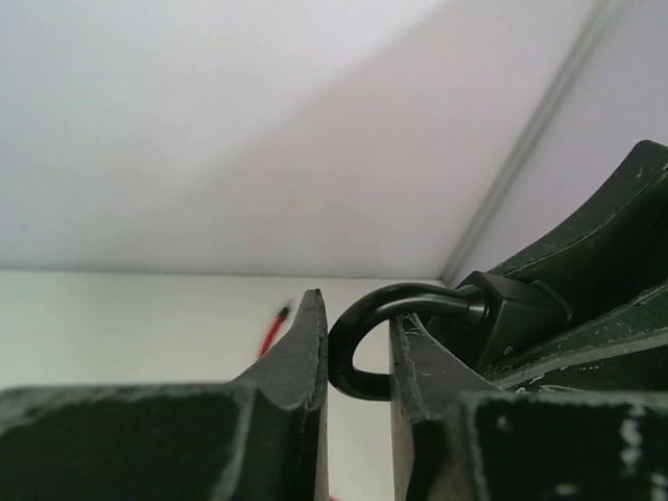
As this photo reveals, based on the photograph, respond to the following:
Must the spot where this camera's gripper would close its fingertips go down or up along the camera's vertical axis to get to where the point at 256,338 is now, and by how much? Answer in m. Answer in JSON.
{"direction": "down", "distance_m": 0.128}

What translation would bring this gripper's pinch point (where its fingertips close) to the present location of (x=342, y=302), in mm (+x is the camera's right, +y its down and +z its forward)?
(8, 82, 725)

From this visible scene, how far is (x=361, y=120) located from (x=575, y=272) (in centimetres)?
64.5

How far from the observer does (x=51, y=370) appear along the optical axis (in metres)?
0.636

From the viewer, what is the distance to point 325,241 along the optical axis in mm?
907

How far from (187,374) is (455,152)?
60.3 centimetres

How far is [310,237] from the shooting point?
2.923 ft

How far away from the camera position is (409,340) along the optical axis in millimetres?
101

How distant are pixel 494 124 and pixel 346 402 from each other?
1.860 ft

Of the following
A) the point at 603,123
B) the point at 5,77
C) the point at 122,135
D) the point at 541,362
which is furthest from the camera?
the point at 603,123

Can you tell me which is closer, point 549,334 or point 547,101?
point 549,334

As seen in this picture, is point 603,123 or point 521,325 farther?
point 603,123

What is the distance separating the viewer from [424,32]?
675 millimetres

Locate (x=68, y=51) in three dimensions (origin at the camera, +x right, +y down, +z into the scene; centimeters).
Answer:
(-32.6, -24.6, 58.3)

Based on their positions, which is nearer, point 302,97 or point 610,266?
point 610,266

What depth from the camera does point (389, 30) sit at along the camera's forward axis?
2.162 ft

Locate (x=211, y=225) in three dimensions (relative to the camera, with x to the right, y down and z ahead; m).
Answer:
(-0.213, -0.043, 0.813)

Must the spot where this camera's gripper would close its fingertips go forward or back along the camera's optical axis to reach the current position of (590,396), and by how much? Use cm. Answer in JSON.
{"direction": "back", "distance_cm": 11.6}

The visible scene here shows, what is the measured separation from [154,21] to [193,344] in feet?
1.495

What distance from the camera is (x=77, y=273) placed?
76.6 cm

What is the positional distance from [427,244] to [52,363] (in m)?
0.710

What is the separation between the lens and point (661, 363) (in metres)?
0.129

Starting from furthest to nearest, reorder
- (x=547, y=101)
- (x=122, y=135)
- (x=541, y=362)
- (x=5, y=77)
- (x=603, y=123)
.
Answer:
(x=547, y=101) → (x=603, y=123) → (x=122, y=135) → (x=5, y=77) → (x=541, y=362)

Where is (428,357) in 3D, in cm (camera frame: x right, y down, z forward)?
(1.9, 2.2, 9.0)

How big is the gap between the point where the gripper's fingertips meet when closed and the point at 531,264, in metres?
0.057

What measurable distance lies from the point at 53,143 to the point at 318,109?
37.5cm

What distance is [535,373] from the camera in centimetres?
13.2
